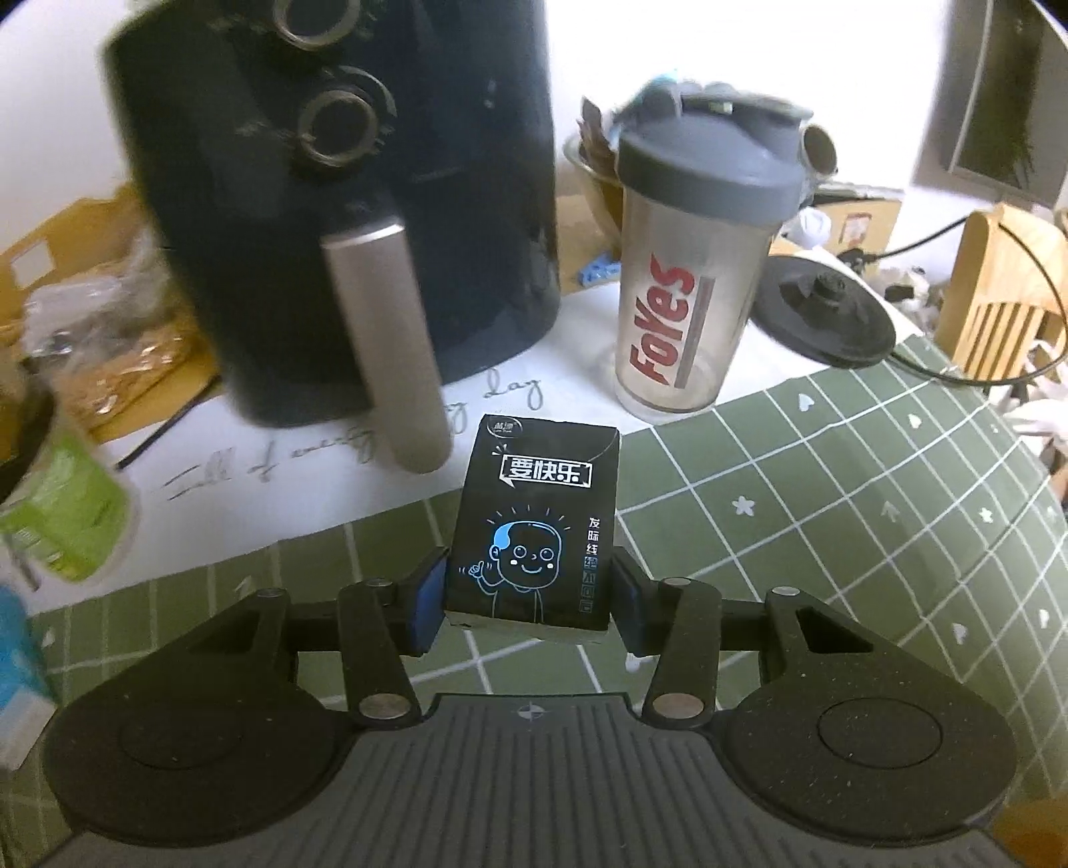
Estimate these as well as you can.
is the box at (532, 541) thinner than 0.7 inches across No
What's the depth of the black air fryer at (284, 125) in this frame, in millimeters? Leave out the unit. 150
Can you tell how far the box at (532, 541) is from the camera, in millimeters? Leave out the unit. 131
